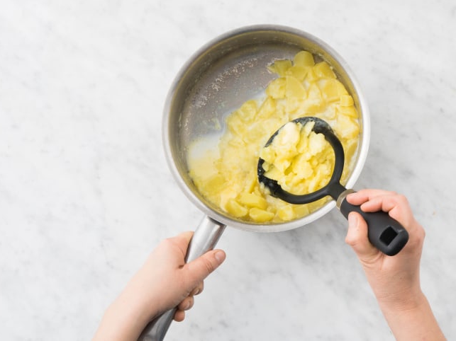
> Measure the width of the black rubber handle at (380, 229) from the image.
3.0 centimetres
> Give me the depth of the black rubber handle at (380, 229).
68.9 centimetres
